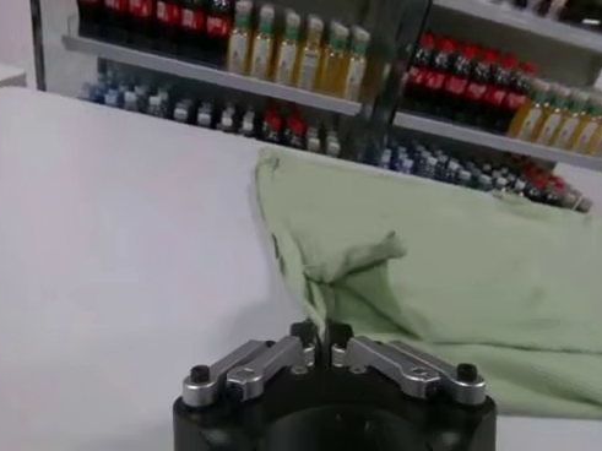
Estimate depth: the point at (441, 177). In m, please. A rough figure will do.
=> 1.41 metres.
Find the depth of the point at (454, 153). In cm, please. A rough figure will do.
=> 157 centimetres.
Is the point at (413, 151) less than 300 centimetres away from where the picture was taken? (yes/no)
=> Yes.
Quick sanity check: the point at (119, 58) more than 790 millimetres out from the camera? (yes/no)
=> Yes.
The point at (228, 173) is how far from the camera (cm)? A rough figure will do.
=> 40 centimetres.
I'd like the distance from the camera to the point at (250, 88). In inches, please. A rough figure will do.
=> 48 inches.
